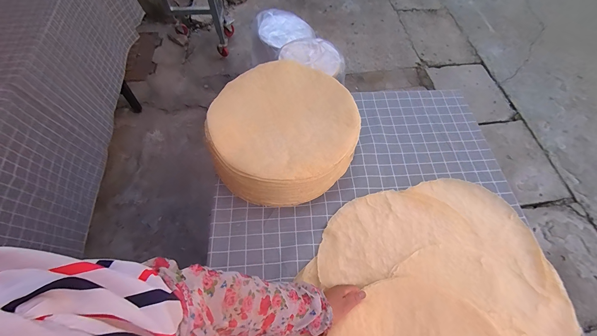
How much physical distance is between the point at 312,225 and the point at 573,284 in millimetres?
1499

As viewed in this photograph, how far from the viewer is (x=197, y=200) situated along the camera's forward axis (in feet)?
4.560

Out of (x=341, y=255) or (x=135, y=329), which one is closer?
(x=135, y=329)

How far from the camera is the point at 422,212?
0.641 metres

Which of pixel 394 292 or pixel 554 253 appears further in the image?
pixel 554 253

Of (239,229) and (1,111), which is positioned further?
(1,111)

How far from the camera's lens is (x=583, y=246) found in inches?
53.53

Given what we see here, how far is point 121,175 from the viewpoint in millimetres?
1478

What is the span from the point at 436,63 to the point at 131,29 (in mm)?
2153

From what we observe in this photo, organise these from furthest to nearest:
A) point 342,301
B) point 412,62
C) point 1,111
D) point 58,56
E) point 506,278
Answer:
point 412,62 > point 58,56 > point 1,111 > point 506,278 > point 342,301

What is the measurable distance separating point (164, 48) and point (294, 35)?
3.614 feet

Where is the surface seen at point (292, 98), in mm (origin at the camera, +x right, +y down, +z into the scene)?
(-16, -183, 680)

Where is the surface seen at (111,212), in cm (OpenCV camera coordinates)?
(-104.1, 24.7, 144.3)

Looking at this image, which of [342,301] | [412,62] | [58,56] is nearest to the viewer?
[342,301]

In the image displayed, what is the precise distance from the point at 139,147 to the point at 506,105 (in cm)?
251.8

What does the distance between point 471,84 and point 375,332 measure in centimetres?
209.7

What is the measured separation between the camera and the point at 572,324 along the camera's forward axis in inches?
21.06

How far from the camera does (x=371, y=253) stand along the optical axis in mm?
595

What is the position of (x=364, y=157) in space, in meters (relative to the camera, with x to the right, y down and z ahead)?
(0.185, -0.031, 0.729)

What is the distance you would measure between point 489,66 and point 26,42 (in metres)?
2.784

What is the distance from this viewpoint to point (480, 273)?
0.566 m

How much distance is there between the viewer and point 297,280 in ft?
1.860

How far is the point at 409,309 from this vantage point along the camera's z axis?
1.671 feet
